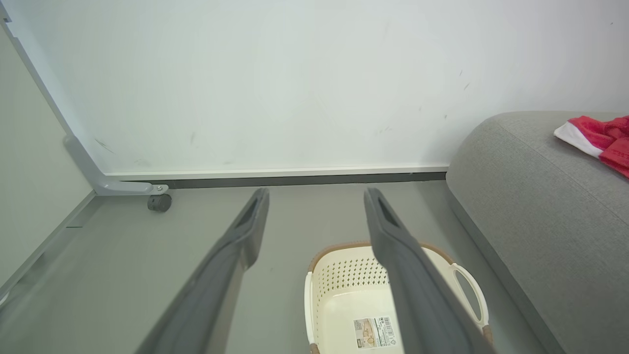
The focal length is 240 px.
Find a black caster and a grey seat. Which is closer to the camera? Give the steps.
Black caster: pixel (160, 202), depth ≈ 68.6 cm
Grey seat: pixel (540, 200), depth ≈ 43.4 cm
Depths: 43.4 < 68.6
Closer to the camera: grey seat
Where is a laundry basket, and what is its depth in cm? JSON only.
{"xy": [352, 326], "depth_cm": 50.8}
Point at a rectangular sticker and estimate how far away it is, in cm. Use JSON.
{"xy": [372, 328], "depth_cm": 50.6}
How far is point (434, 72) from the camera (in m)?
0.627
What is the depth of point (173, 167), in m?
0.737
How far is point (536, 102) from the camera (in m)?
0.705
